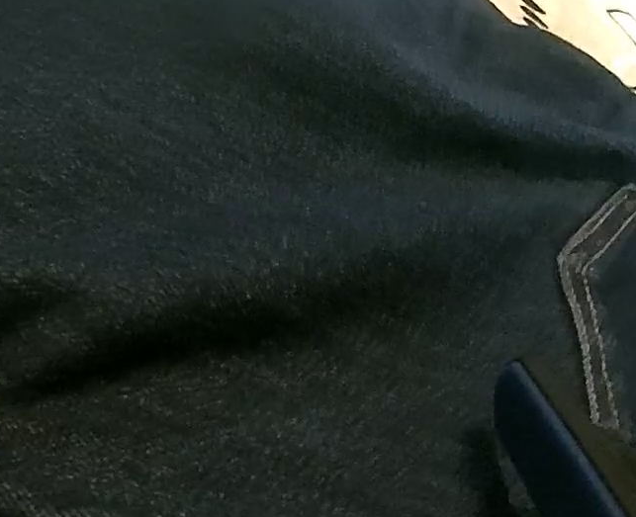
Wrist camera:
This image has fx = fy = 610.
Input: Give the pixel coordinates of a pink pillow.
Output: I can't spot any pink pillow.
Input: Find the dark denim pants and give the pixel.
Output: (94, 123)
